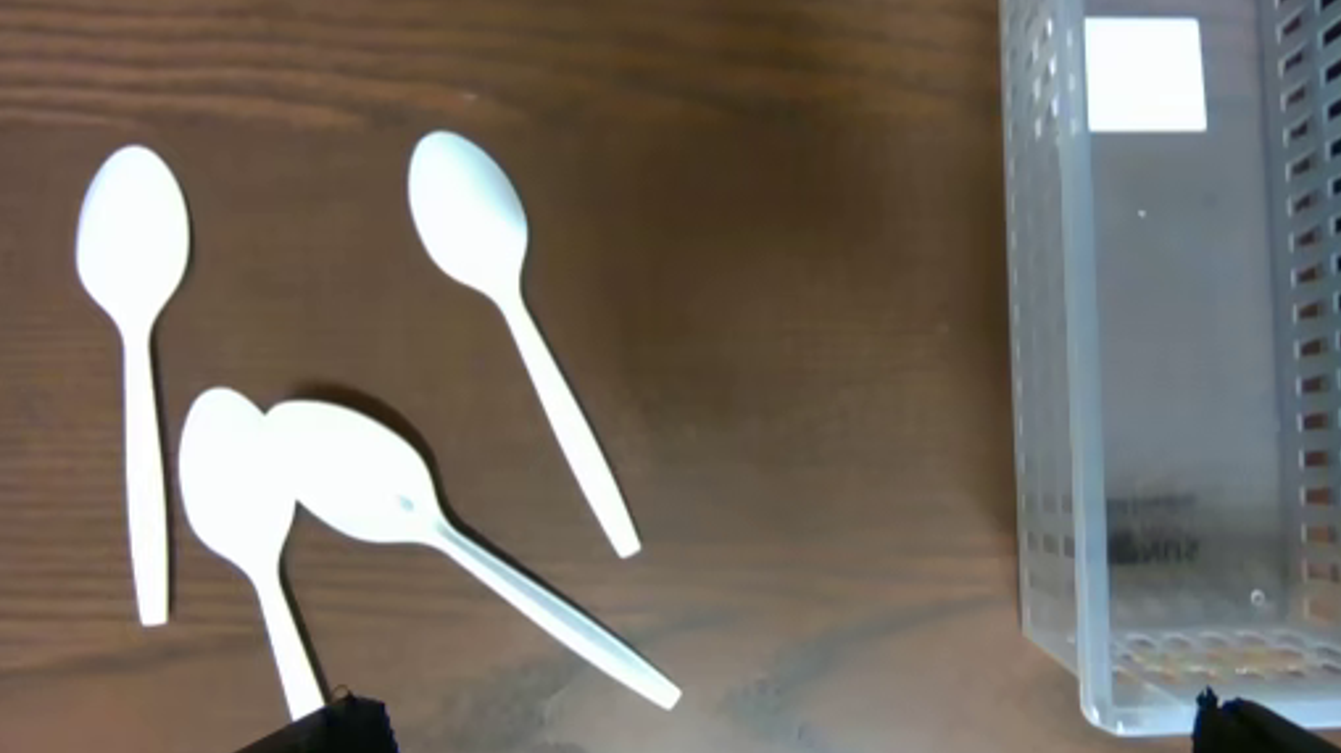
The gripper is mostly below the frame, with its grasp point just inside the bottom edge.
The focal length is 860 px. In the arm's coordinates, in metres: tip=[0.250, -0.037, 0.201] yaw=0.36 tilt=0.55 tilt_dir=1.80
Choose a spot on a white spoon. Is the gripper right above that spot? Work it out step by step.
White spoon: pixel (133, 222)
Spot straight below the gripper: (736, 587)
Error right in the image ≈ -0.215 m
Error up in the image ≈ 0.127 m
Image right, in the arm's axes = (cos(yaw), sin(yaw)) = (cos(0.36), sin(0.36)) = (0.936, 0.352)
Image up, in the arm's axes = (-sin(yaw), cos(yaw)) = (-0.352, 0.936)
Move = error right · image right + error up · image up = -0.215 · (0.936, 0.352) + 0.127 · (-0.352, 0.936) = (-0.246, 0.043) m
New position = tip + move = (0.250, -0.037) + (-0.246, 0.043) = (0.004, 0.006) m
Distance to move = √((-0.246)² + 0.043²) = 0.250 m
Lined up (within 0.02 m)? 0.250 ≥ 0.02, so no
